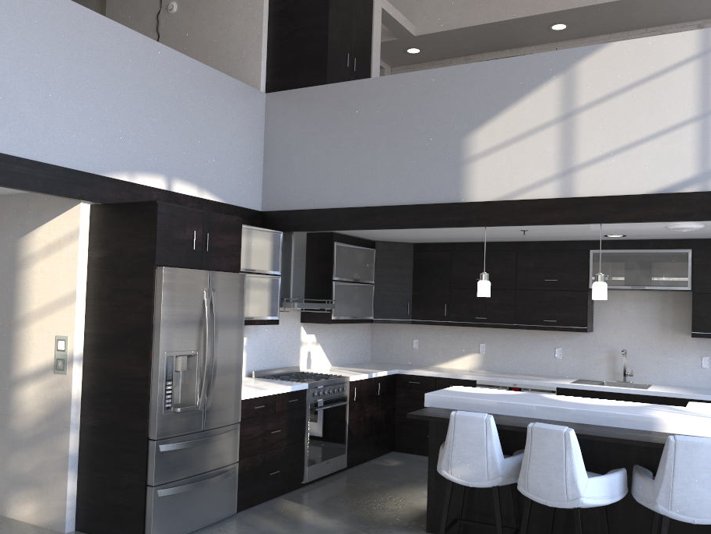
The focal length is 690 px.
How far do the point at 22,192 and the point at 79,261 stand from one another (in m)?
0.78

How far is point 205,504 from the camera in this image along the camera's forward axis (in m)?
4.67

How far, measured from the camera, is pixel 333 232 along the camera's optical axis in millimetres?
6851

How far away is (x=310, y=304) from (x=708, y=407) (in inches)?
127

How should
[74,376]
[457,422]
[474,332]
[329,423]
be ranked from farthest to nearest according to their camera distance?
[474,332]
[329,423]
[74,376]
[457,422]

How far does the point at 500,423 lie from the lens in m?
4.23

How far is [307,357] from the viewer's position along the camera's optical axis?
7.10 m

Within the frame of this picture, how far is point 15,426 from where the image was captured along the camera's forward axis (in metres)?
4.79

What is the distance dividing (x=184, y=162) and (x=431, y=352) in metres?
3.80

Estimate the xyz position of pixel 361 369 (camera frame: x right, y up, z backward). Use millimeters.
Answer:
(66, -1083, -7311)

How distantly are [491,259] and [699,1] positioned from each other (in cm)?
317

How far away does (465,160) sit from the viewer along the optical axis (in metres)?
5.45

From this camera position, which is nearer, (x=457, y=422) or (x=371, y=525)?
(x=457, y=422)

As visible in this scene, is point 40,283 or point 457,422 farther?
point 40,283

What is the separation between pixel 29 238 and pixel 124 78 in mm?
1317

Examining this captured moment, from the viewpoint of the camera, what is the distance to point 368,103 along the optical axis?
590 centimetres

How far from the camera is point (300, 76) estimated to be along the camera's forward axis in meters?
6.31

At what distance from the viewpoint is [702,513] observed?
11.6 feet

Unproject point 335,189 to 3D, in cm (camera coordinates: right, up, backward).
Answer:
(-18, 67, -600)

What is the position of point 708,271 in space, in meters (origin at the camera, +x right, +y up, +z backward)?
(3.23, -0.04, -6.37)

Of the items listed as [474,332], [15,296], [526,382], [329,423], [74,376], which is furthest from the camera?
[474,332]

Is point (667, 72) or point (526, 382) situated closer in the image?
point (667, 72)

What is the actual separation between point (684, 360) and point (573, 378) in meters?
1.04
